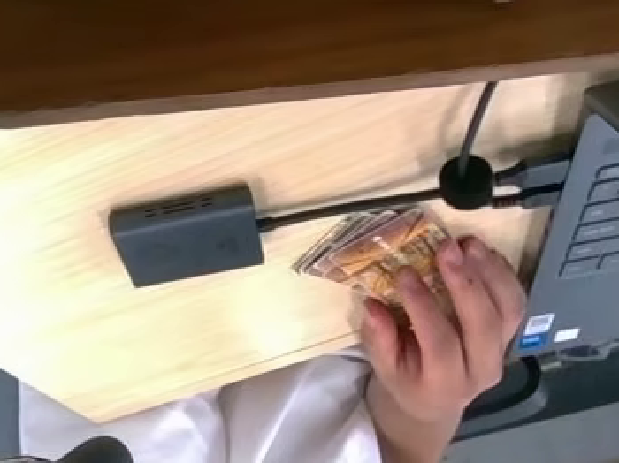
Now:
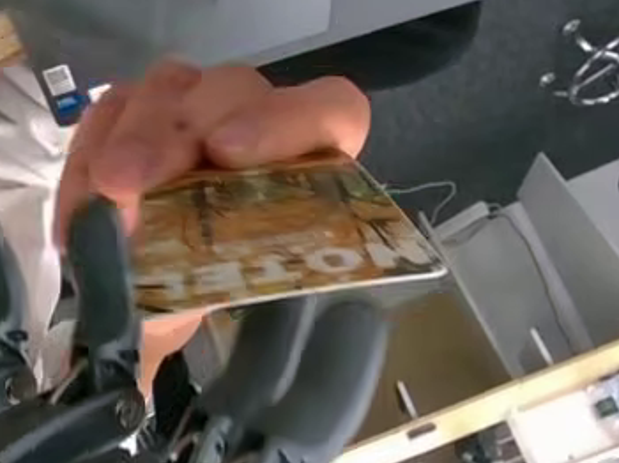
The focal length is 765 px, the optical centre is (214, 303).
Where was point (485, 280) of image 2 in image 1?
out of view
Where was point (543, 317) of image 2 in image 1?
out of view
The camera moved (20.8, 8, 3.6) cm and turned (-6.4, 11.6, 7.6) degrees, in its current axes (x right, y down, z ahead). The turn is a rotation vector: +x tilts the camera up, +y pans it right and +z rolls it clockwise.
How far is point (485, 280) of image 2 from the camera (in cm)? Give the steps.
In image 1: out of view, so can't triangulate
Depth by eye ~ 305.2 cm
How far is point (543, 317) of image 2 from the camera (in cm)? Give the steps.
In image 1: out of view, so can't triangulate
Depth by eye ~ 294.8 cm
